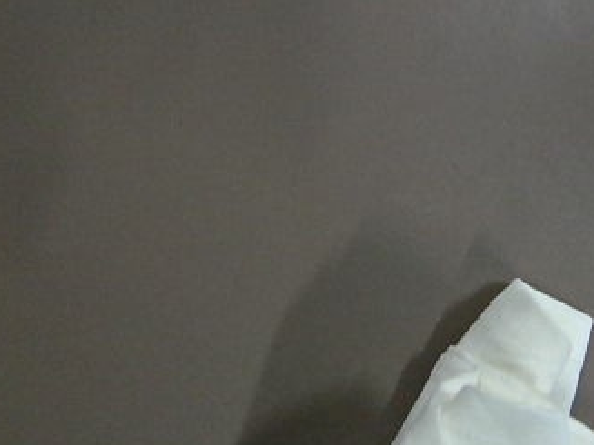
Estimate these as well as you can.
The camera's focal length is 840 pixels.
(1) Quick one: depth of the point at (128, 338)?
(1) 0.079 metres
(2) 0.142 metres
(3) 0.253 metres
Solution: 3
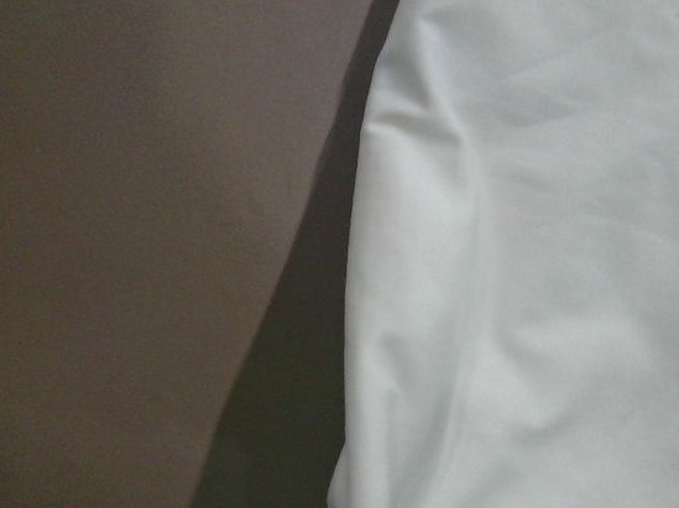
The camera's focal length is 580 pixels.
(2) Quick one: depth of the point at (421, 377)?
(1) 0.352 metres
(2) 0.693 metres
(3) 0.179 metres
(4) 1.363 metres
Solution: 3
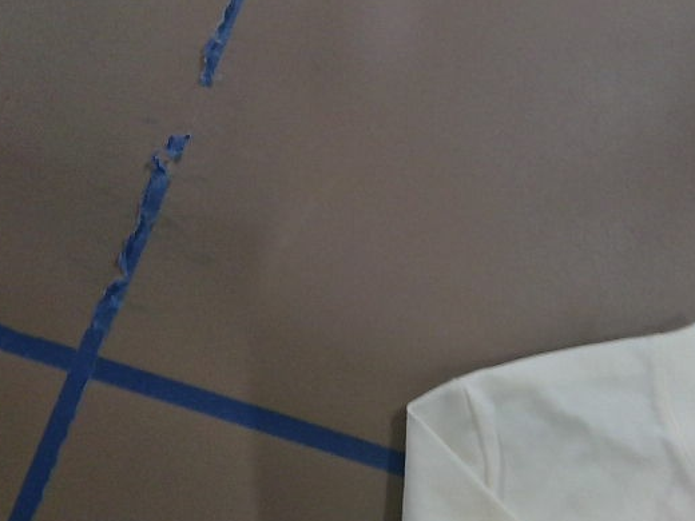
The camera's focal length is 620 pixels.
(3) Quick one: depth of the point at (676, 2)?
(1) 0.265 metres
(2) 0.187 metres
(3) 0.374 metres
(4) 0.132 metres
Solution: 3
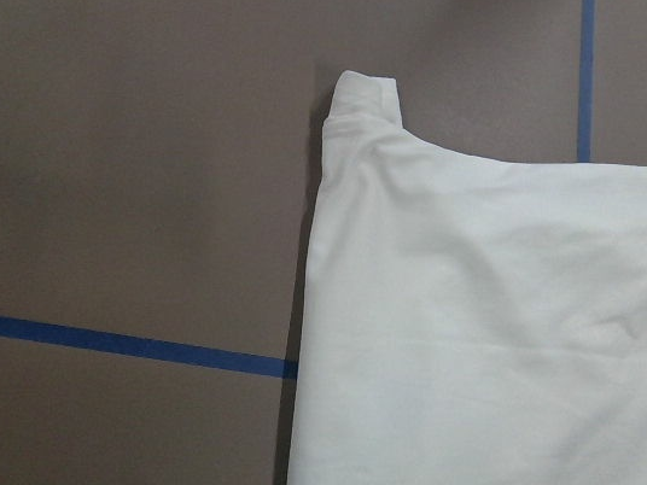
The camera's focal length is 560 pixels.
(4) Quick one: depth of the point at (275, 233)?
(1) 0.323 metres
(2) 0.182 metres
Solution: 1
